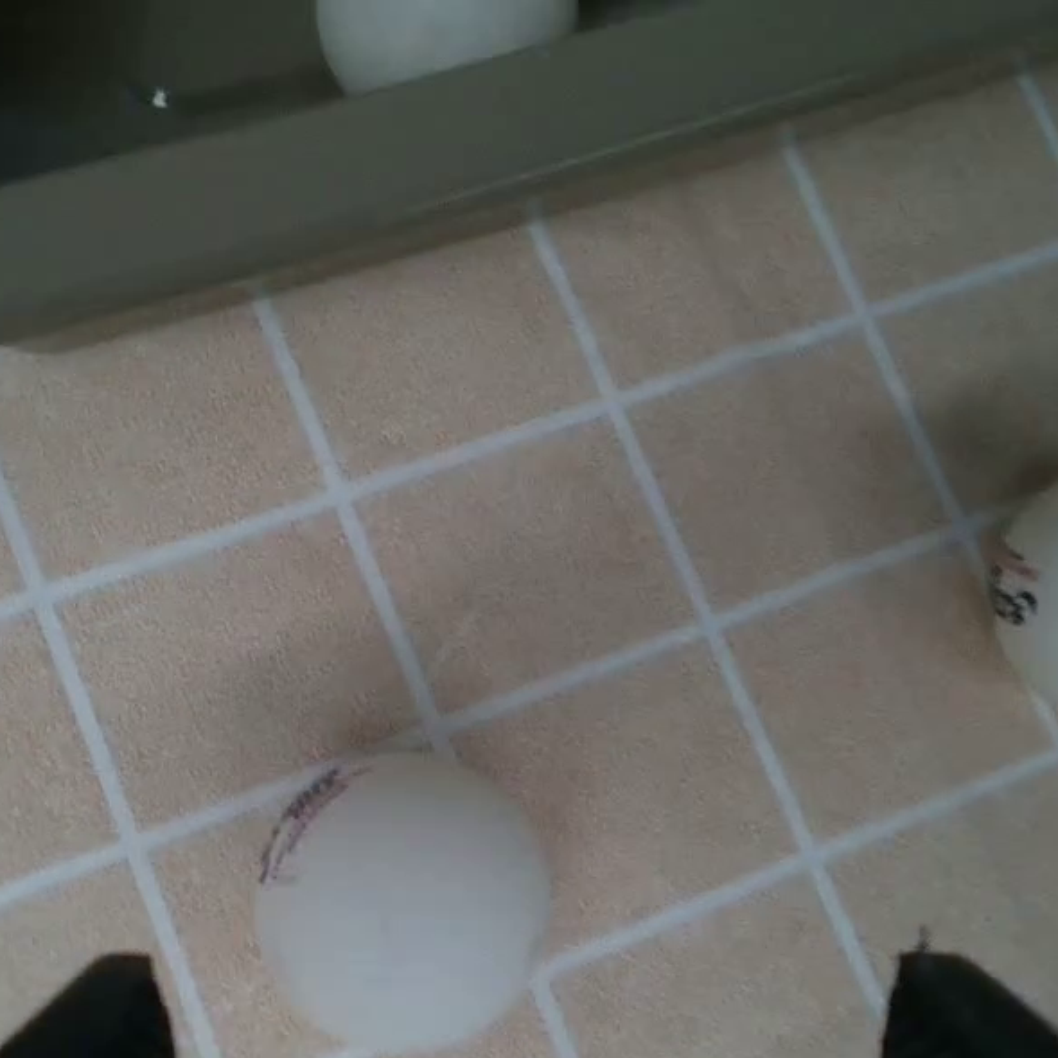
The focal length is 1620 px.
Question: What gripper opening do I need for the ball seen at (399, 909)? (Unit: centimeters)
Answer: About 3.8 cm, judging by the image.

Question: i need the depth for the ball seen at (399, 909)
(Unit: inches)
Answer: Looks like 8.0 in.

